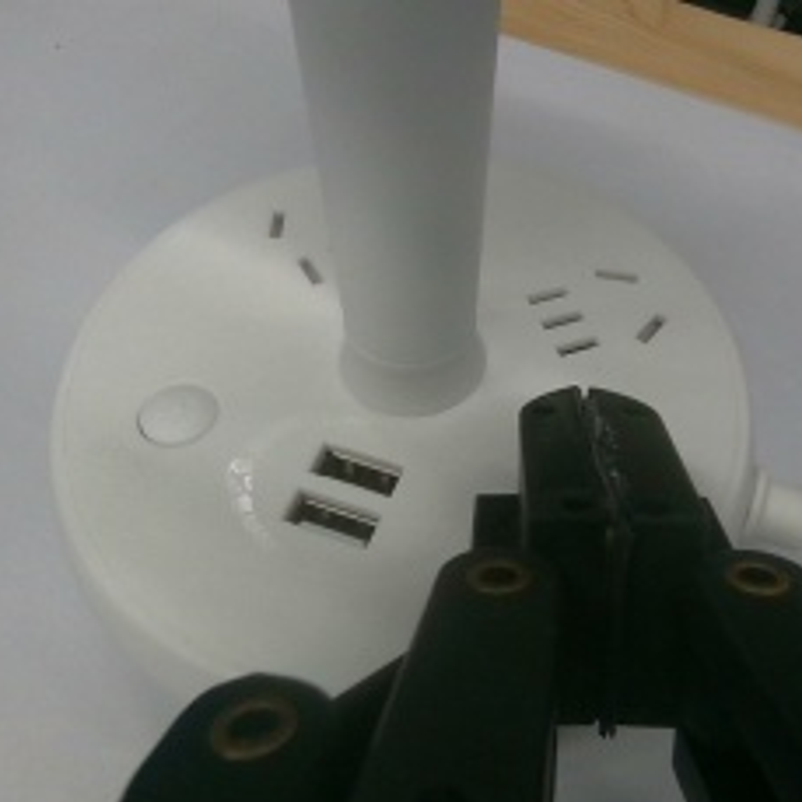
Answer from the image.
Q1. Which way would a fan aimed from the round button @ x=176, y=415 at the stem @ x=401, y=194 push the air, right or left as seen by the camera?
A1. right

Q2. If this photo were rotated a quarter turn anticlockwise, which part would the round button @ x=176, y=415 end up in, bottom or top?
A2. bottom

